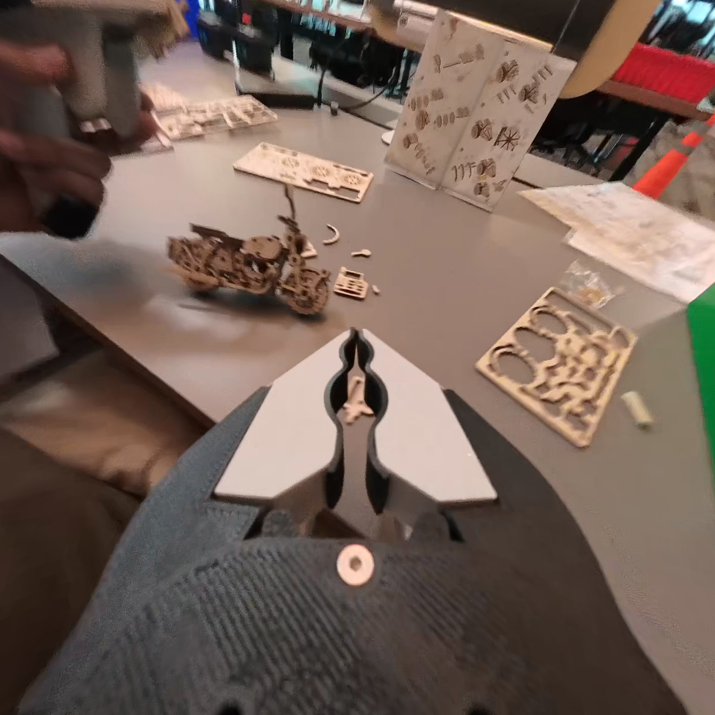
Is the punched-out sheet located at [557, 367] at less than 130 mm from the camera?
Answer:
No
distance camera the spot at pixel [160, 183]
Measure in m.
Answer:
About 0.333 m
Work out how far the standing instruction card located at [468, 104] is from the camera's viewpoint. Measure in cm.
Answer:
About 38.6 cm
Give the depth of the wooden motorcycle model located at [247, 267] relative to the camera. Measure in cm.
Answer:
About 22.8 cm
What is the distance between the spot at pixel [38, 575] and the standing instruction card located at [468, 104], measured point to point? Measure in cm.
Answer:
About 56.5 cm
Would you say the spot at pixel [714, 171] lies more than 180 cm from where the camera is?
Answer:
Yes
